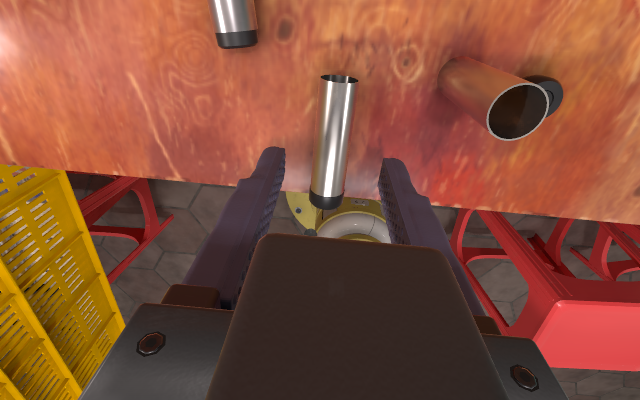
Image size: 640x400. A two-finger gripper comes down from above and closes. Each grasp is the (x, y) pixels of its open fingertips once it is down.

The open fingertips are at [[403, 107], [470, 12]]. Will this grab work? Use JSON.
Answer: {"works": false, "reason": "slips"}

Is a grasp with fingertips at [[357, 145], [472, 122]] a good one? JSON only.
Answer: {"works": false, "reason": "finger_hits_object"}

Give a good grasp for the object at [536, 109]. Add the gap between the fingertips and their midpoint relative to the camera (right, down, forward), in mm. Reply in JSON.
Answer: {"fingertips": [[453, 135], [522, 45]], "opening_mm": 46, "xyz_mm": [78, -50, 146]}

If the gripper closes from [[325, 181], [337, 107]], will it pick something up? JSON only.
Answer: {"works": false, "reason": "too_narrow"}

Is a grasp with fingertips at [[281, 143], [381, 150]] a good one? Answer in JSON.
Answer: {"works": true}

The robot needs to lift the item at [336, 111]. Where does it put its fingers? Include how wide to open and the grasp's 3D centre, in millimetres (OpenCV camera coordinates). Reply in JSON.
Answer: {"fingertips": [[297, 138], [366, 145]], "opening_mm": 45, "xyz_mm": [8, -37, 198]}

